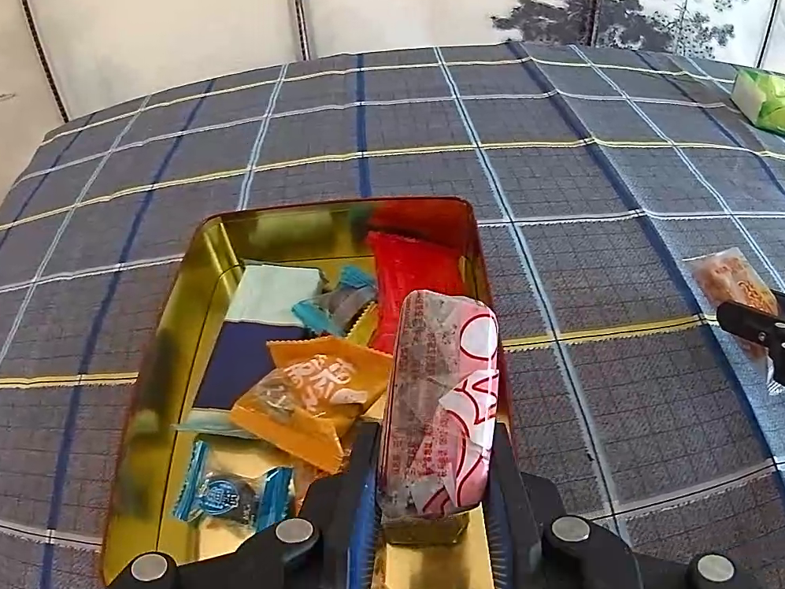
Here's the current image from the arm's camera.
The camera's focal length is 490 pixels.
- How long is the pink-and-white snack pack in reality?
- 5 cm
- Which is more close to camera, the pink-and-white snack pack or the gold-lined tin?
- the pink-and-white snack pack
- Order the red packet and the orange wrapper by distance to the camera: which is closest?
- the orange wrapper
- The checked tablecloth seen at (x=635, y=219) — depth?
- 35 cm
